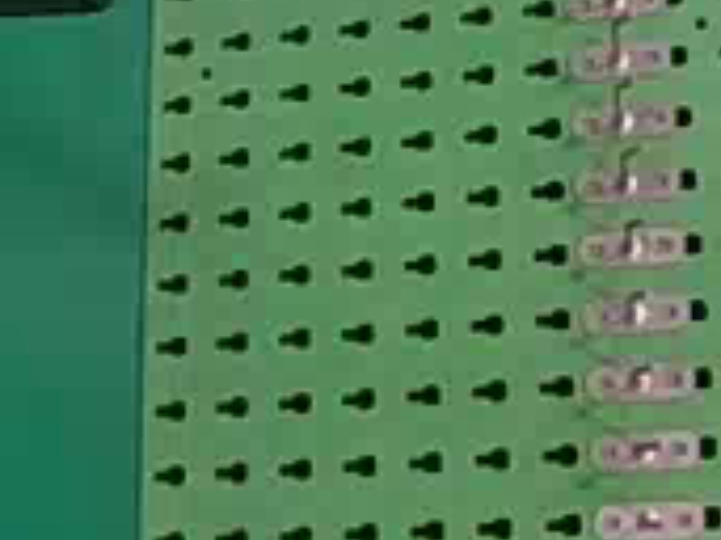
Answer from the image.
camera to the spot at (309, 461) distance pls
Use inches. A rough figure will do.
28 inches

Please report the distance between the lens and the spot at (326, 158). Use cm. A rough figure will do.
75 centimeters

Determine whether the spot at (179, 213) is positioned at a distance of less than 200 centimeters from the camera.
yes

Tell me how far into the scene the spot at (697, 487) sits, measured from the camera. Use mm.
602 millimeters

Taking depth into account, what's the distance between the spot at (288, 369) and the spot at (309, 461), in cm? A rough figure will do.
7 centimeters

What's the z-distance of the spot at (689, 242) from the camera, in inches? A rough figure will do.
26 inches

